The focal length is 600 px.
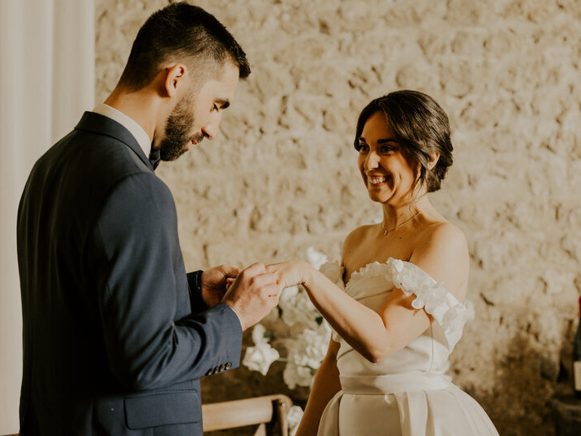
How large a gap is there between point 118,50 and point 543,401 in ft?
8.58

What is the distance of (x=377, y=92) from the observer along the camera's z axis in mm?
2926

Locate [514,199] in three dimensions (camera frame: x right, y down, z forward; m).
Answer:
(1.09, -0.09, 2.90)

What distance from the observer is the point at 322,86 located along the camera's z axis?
115 inches

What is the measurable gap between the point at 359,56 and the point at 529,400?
1834 mm

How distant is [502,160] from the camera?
292 cm

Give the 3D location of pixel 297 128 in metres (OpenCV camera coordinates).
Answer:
(0.04, -0.43, 2.91)

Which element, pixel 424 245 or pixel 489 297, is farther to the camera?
pixel 489 297

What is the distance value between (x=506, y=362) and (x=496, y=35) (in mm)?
1589

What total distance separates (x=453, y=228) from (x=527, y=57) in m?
1.64

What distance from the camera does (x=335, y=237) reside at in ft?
9.44

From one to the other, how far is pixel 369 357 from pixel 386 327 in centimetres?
9

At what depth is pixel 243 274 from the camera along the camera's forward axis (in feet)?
4.50

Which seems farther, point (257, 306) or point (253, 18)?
point (253, 18)

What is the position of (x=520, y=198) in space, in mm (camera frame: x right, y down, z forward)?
(1122, -95, 2904)

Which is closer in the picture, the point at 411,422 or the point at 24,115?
the point at 411,422

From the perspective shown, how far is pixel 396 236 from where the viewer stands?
1840 mm

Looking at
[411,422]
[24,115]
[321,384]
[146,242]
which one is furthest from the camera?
[24,115]

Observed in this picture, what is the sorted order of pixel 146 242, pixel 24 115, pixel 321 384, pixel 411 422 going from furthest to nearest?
1. pixel 24 115
2. pixel 321 384
3. pixel 411 422
4. pixel 146 242

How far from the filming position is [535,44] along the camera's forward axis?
9.68 ft

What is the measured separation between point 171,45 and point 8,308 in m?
1.68

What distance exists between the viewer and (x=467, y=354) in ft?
9.25

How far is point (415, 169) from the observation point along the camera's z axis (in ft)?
5.95
